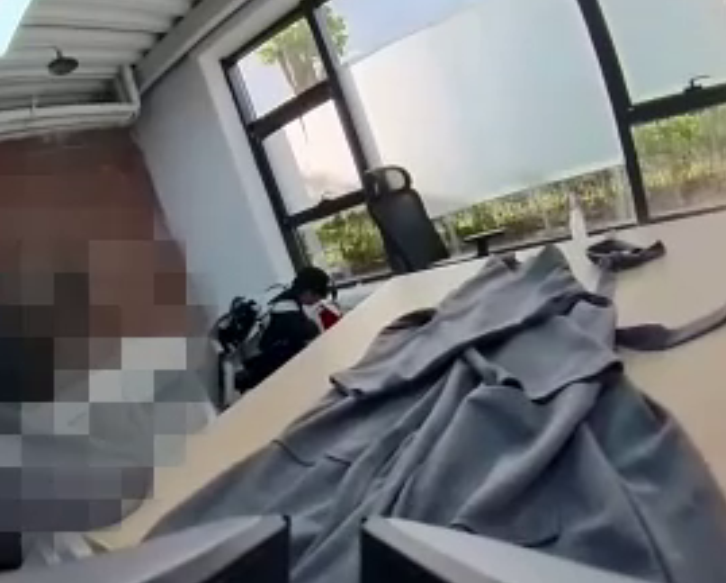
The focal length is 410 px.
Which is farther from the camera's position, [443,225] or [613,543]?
[443,225]

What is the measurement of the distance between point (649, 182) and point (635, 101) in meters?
0.470

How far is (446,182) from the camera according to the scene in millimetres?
2738

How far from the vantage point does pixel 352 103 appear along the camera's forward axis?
9.140 ft

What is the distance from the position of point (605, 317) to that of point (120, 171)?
3911mm

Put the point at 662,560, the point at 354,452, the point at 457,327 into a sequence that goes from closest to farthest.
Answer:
the point at 662,560
the point at 354,452
the point at 457,327

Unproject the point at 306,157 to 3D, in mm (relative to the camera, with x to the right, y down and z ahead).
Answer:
(-435, -1056, 3120)

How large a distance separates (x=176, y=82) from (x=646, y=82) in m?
3.358

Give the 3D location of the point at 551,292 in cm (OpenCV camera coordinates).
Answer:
(27.9, 0.0, 57.9)

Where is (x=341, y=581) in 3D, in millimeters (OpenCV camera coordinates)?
(-11, 188, 226)

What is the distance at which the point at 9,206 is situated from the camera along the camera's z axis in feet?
7.950

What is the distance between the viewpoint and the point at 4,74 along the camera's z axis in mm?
2107

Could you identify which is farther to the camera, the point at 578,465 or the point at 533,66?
the point at 533,66

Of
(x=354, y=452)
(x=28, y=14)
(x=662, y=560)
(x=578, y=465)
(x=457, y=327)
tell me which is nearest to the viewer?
(x=662, y=560)

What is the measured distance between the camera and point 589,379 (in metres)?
0.345

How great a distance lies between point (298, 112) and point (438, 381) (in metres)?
2.992

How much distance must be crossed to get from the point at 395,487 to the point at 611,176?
2592 mm

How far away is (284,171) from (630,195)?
8.152 ft

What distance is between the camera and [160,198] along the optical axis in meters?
3.554

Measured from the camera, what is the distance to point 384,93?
2705mm

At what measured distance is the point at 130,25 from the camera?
8.040 feet

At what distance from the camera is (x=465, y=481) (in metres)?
0.282

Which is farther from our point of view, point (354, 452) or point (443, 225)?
point (443, 225)
